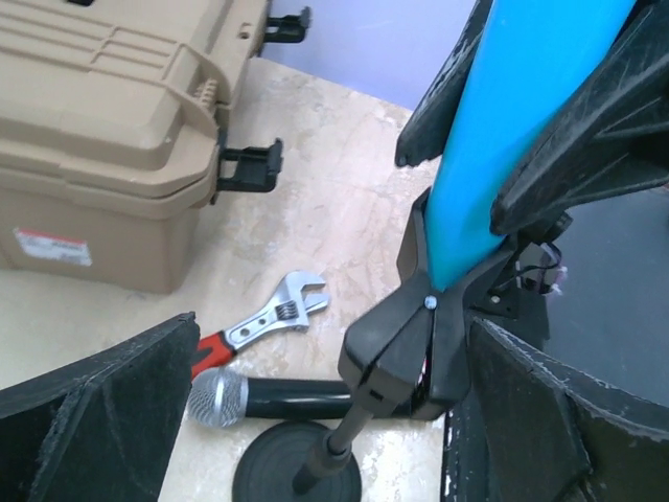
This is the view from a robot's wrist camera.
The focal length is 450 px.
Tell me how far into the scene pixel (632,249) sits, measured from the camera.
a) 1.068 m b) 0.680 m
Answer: b
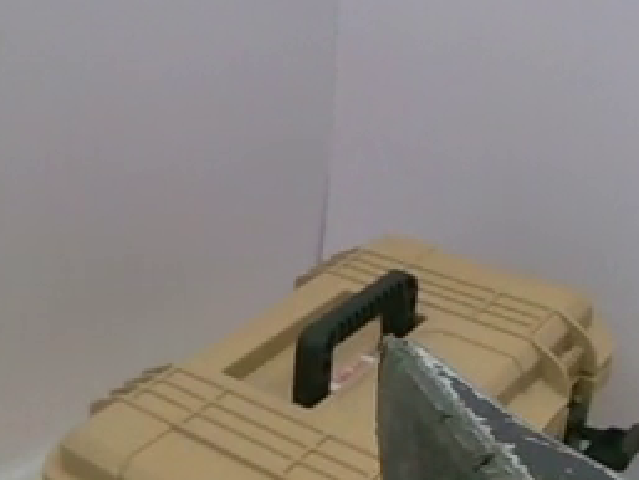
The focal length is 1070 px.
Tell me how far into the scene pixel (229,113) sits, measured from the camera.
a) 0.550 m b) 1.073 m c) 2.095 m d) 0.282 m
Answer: b
